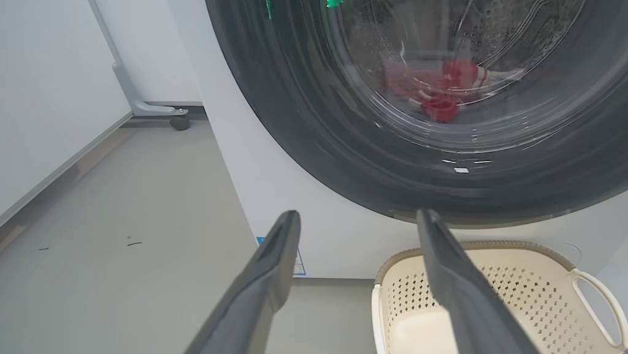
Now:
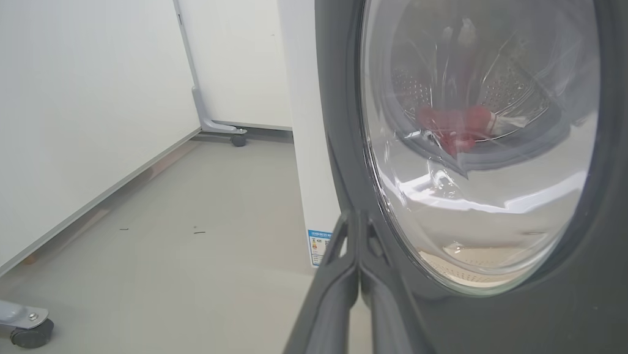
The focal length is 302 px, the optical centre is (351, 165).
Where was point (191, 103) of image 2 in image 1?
[114, 84]
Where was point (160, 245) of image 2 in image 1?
[86, 266]
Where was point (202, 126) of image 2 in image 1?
[134, 110]
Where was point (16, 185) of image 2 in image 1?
out of view
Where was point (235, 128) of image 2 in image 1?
[174, 109]
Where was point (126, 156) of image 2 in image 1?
[36, 158]
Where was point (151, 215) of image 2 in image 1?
[75, 227]
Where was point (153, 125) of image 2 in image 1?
[66, 116]
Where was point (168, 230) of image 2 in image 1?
[96, 245]
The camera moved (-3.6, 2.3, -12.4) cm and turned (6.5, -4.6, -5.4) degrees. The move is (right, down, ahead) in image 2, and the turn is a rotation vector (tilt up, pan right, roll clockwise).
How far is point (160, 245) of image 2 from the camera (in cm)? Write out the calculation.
Match in image 1: (86, 266)
Lens distortion: too large to triangulate
Estimated depth ≈ 71.0 cm
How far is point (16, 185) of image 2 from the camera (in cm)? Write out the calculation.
Match in image 1: out of view, so can't triangulate
Estimated depth ≈ 61.9 cm
